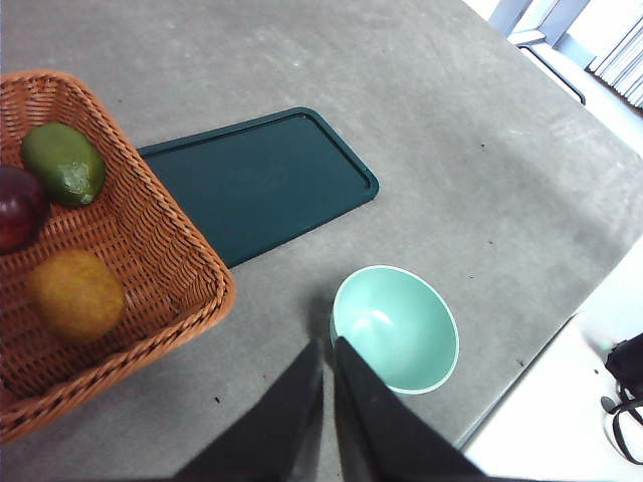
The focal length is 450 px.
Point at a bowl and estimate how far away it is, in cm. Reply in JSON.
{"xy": [389, 313], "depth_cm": 45.4}
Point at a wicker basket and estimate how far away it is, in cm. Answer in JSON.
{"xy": [179, 286], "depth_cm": 38.2}
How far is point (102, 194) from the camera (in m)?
0.42
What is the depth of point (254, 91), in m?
0.60
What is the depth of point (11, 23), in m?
0.52
